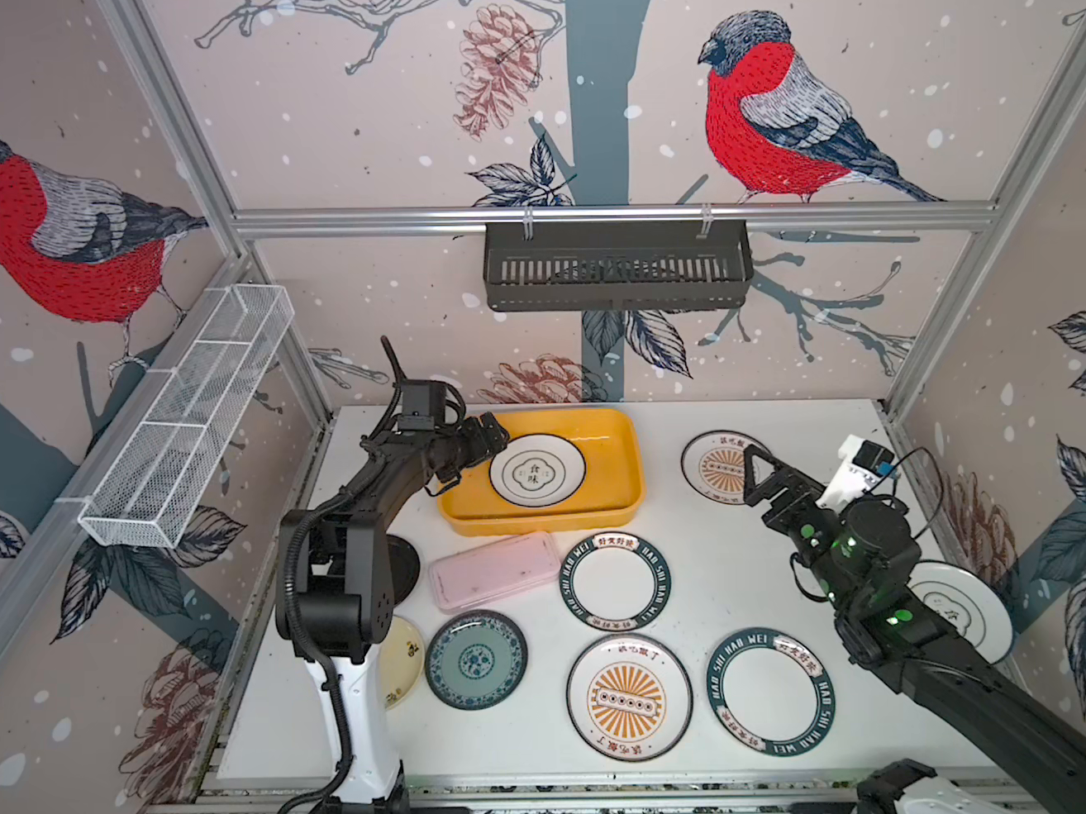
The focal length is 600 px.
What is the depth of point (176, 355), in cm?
80.0
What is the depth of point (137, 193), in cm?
77.8
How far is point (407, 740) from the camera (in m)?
0.841
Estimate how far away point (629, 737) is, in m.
0.822
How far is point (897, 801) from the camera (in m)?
0.633
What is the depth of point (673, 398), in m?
1.248
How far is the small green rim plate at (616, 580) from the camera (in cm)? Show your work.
Endpoints: (616, 530), (616, 630)
Physical span ≈ 16.8 cm
Span in pixels = 630 − 530 = 100 px
Distance from the camera = focal length × physical span ÷ span in pixels = 600 × 16.8 ÷ 100 = 100.8 cm
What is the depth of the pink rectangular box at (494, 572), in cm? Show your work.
Endpoints: (432, 595), (556, 549)
Physical span ≈ 20.7 cm
Span in pixels = √((556 − 432)² + (595 − 549)²) = 132 px
Distance from the camera = focal length × physical span ÷ span in pixels = 600 × 20.7 ÷ 132 = 94.1 cm
